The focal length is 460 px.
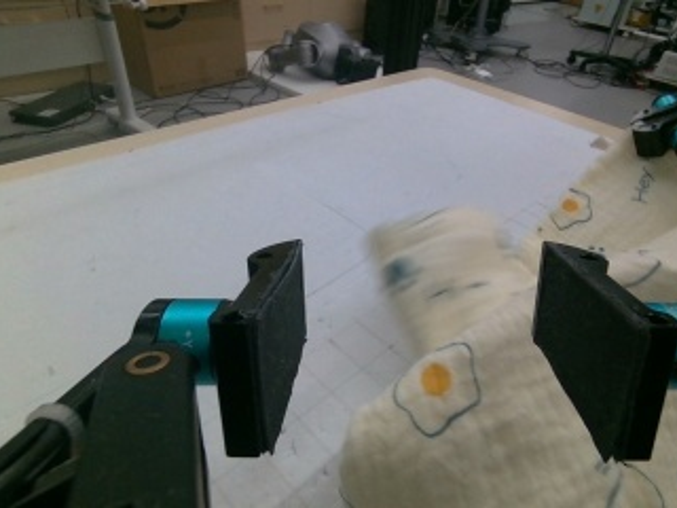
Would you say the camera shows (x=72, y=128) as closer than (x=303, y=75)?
Yes

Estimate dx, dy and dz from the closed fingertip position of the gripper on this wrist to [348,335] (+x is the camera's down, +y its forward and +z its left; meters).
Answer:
(0.034, 0.124, 0.014)

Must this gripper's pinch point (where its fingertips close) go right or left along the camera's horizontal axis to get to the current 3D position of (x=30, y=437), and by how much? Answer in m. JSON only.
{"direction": "left", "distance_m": 0.059}

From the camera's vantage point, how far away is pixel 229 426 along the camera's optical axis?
2.92 inches

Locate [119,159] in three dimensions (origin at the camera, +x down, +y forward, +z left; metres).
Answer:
(-0.075, 0.378, 0.172)

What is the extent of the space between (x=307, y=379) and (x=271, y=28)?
301.3 cm

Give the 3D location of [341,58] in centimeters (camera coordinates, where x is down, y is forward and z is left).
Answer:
(-102.7, 241.3, -2.1)

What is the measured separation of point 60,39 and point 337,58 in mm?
1265

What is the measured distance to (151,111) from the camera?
7.006 feet

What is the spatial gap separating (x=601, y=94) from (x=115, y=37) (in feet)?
8.706

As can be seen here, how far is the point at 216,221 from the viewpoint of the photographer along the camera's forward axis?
0.315 meters

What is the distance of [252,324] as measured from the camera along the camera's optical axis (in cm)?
7.2

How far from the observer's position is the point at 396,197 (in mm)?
347

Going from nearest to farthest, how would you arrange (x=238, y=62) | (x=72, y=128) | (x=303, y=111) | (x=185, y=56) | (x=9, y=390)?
(x=9, y=390), (x=303, y=111), (x=72, y=128), (x=185, y=56), (x=238, y=62)

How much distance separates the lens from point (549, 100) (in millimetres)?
2577

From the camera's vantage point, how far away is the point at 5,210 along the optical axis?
1.040 feet

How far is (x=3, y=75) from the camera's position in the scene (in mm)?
1572

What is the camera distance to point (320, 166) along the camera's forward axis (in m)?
0.384

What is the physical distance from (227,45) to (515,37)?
106.92 inches

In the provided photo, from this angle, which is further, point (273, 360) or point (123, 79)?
point (123, 79)

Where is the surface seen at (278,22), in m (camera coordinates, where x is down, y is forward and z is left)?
(-1.419, 2.843, 0.364)

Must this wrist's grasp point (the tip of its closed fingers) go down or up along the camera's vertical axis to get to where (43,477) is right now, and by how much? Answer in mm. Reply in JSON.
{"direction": "down", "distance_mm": 20}

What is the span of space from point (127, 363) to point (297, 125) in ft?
1.326

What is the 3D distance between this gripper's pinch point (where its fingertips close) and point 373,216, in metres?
0.217

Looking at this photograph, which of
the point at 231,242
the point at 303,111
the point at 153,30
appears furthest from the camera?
the point at 153,30

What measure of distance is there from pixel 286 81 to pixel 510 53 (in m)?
1.926

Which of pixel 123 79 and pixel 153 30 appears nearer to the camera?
pixel 123 79
